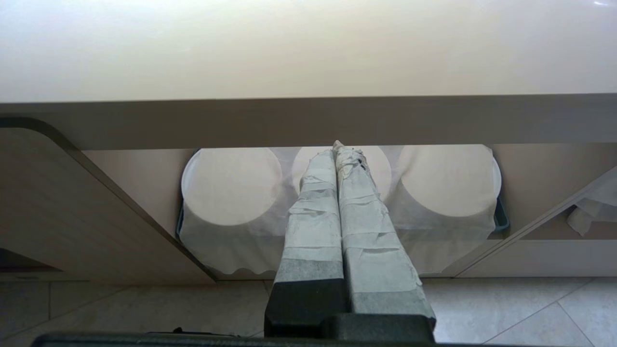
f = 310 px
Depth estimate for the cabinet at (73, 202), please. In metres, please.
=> 0.526 metres.
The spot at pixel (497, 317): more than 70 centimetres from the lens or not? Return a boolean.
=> True
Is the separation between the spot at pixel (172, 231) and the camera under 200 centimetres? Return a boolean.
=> True
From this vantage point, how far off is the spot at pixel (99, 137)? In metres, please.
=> 0.392 metres.
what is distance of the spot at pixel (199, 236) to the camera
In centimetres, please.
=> 73.2 centimetres.
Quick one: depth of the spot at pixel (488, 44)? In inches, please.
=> 14.4 inches.
